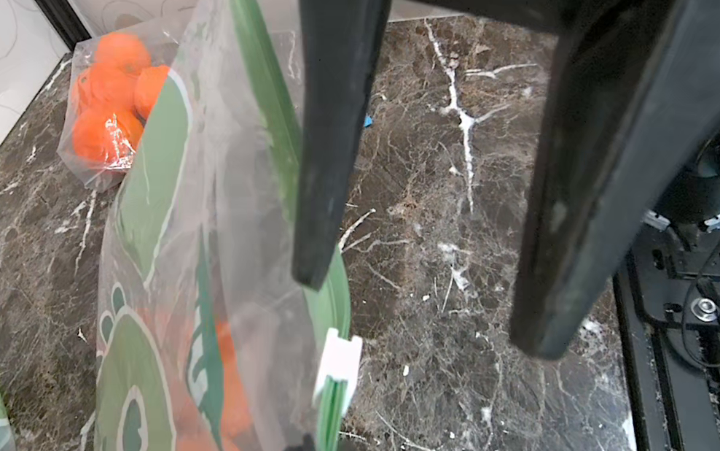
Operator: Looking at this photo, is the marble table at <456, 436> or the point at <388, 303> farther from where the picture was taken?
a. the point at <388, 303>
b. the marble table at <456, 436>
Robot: a. the point at <388, 303>
